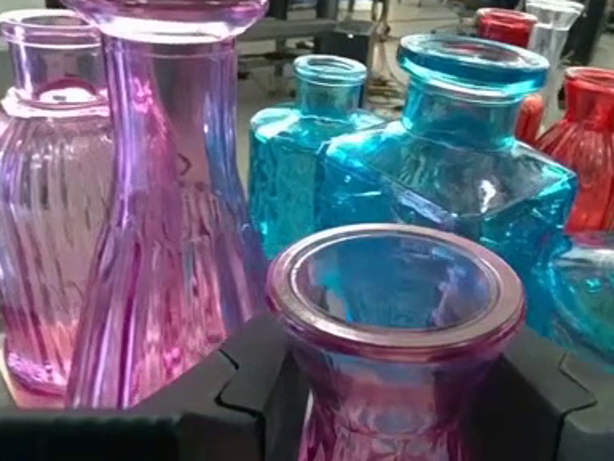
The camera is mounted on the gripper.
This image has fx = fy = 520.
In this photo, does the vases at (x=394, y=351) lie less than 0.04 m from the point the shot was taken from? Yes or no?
no
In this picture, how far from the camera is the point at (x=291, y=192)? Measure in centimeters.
Maybe 20.1 cm.
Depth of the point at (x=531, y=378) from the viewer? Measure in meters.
The depth is 0.067 m.
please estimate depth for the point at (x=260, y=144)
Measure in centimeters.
About 20.4 cm from the camera.
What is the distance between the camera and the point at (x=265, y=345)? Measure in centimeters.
It's roughly 7.8 cm from the lens.
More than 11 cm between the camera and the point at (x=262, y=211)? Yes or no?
yes
